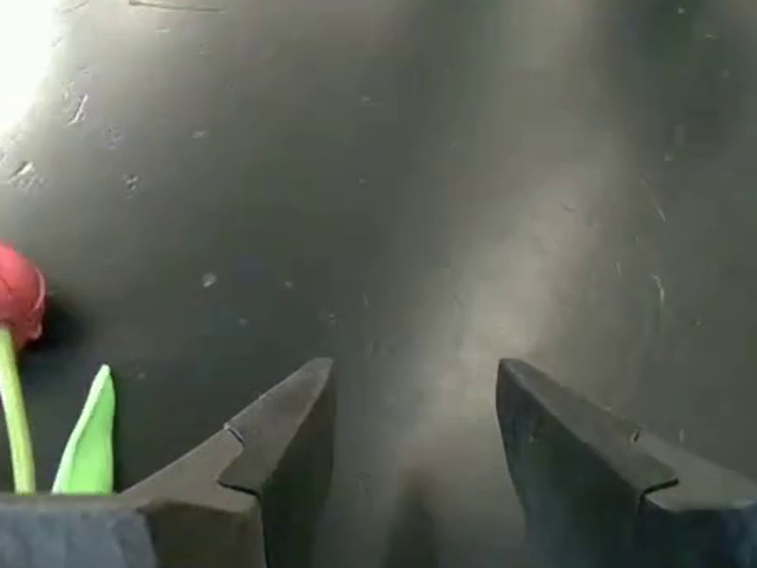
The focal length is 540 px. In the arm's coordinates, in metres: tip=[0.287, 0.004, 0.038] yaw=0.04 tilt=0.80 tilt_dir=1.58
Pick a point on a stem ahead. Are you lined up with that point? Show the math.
Stem ahead: pixel (4, 352)
Going straight down, the gripper lands at: (406, 433)
Gap right in the image ≈ -0.104 m
Gap up in the image ≈ 0.015 m
Image right, in the arm's axes = (cos(yaw), sin(yaw)) = (cos(0.04), sin(0.04)) = (0.999, 0.040)
Image up, in the arm's axes = (-sin(yaw), cos(yaw)) = (-0.040, 0.999)
Move = gap right * image right + gap up * image up = -0.104 * (0.999, 0.040) + 0.015 * (-0.040, 0.999) = (-0.104, 0.011) m
Goal = tip + move = (0.287, 0.004) + (-0.104, 0.011) = (0.183, 0.015) m
Length of the move = sqrt((-0.104)^2 + 0.011^2) = 0.105 m
Lined up (within 0.02 m)? 0.105 >= 0.02, so no
